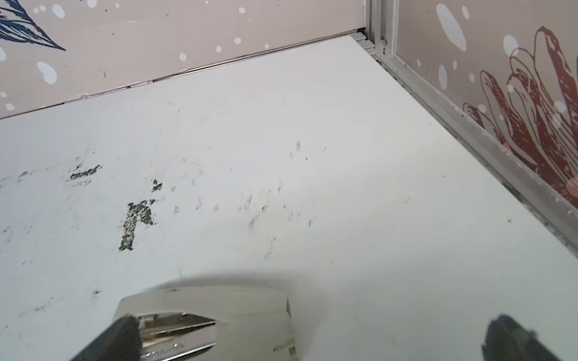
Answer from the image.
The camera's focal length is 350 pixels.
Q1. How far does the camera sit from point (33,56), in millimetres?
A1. 445 mm

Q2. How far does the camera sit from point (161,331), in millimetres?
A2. 214 mm

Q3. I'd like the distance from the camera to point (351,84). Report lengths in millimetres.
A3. 393 mm

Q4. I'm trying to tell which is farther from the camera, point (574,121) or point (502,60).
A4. point (502,60)

